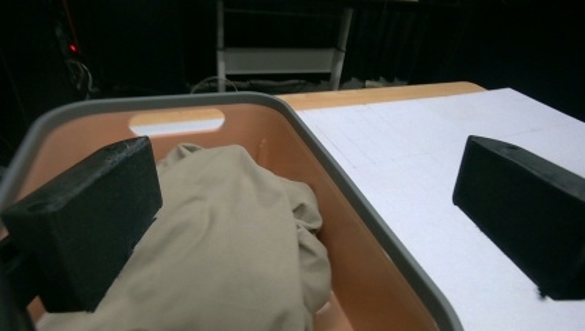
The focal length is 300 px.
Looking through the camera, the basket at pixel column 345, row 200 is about 0.203 meters away.
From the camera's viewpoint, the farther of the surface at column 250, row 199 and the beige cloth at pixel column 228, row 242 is the surface at column 250, row 199.
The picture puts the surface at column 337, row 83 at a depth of 1.842 meters.
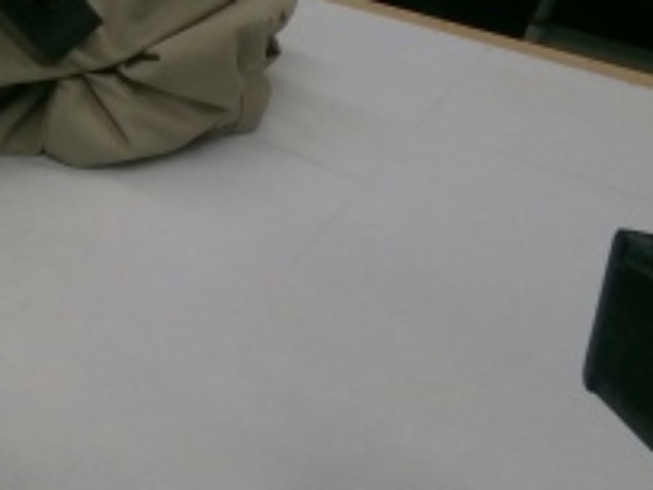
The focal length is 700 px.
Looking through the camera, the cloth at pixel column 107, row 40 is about 0.233 meters away.
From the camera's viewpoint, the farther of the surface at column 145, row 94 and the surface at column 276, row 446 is the surface at column 145, row 94.
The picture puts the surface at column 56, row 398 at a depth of 0.158 meters.
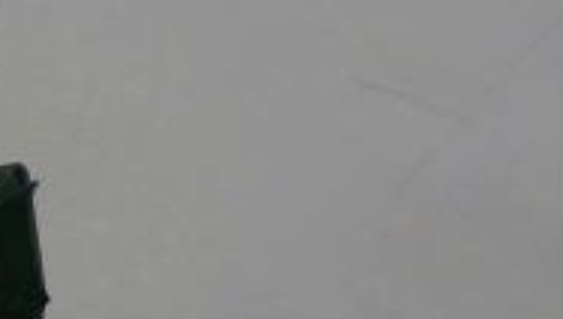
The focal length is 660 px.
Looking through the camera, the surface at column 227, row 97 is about 0.274 meters away.
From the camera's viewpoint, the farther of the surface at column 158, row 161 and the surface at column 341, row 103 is the surface at column 341, row 103.
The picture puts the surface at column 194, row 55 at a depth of 0.304 meters.
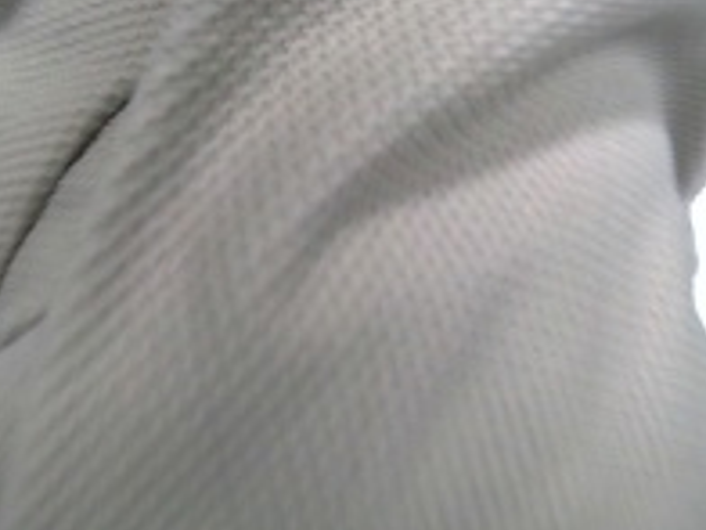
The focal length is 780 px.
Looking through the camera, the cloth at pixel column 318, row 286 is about 0.060 meters away.
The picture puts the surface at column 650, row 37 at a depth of 0.073 meters.
